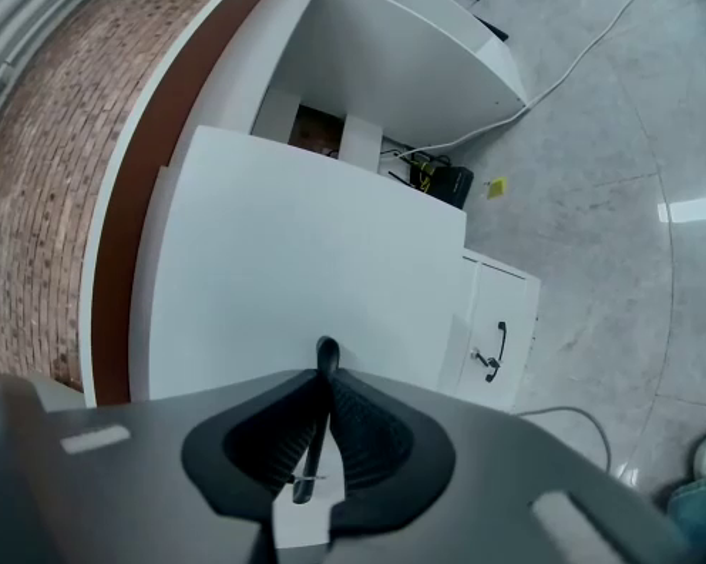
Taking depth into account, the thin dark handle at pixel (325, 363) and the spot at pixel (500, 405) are 528 millimeters apart.
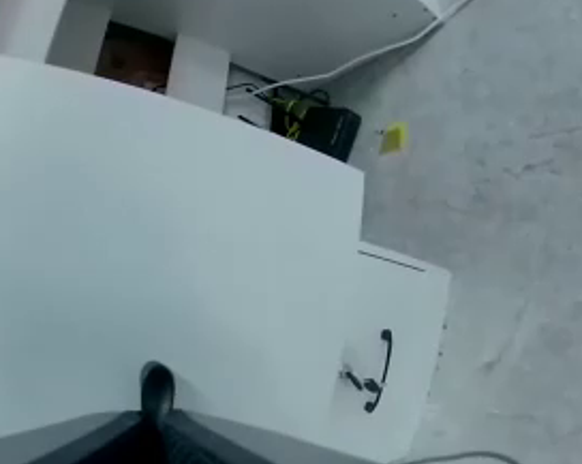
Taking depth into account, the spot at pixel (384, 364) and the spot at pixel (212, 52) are 762 millimeters apart.
